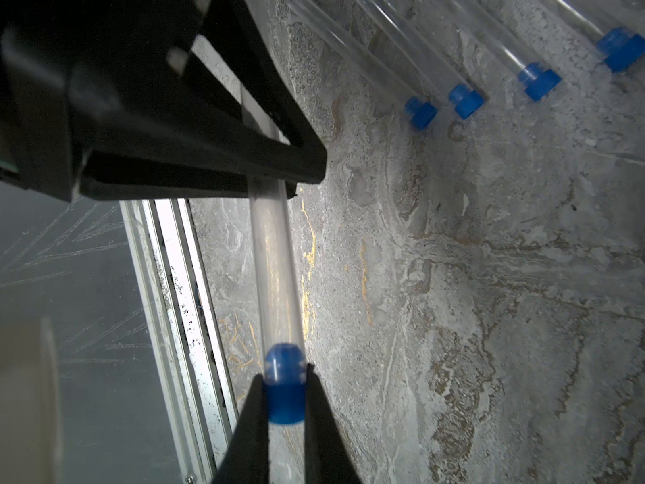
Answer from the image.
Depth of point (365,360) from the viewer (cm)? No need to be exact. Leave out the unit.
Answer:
24
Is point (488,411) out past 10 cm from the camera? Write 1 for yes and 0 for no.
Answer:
1
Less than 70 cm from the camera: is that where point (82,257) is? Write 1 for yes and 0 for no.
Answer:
1
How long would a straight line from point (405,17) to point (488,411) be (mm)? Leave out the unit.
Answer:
286
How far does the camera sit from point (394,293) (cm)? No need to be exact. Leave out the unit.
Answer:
23
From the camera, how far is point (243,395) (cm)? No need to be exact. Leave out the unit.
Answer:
27
